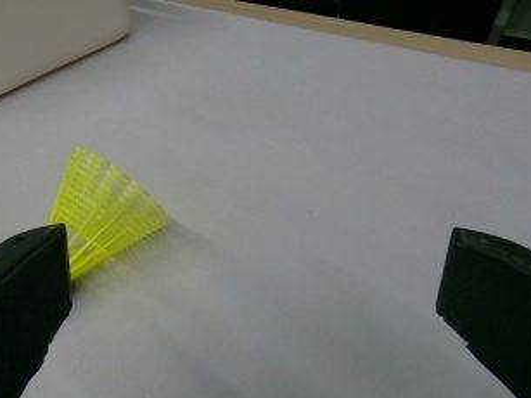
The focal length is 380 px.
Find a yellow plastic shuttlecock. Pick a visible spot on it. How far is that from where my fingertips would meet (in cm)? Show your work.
Where the fingertips would meet: pixel (245, 229), depth ≈ 11.2 cm
Yellow plastic shuttlecock: pixel (109, 213), depth ≈ 18.3 cm
Ahead = object depth − fingertip depth = 18.3 − 11.2 = 7.1 cm
Right of the fingertips ≈ -6.0 cm
Down from the fingertips ≈ -0.3 cm
Total distance = √(ahead² + right² + down²) = √(7.1² + (-6.0)² + (-0.3)²) = 9.3 cm
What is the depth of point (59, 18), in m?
0.365
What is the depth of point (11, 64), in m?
0.351
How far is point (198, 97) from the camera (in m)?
0.327
